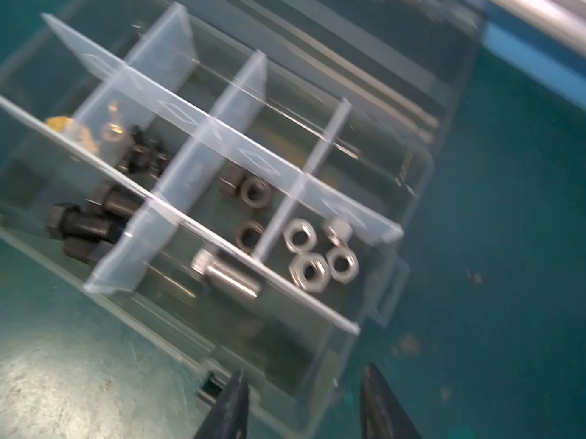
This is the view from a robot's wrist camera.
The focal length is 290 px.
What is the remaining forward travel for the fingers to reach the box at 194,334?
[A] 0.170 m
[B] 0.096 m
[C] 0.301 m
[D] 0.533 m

B

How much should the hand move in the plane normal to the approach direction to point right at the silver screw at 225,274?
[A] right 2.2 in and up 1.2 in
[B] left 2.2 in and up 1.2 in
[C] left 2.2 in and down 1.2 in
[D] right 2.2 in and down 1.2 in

C

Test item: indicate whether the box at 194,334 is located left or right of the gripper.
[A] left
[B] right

A

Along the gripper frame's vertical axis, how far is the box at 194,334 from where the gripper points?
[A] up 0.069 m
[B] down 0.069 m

B

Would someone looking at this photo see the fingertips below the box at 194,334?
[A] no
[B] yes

B

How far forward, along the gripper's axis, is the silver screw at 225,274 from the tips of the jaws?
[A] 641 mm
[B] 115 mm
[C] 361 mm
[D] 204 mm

B

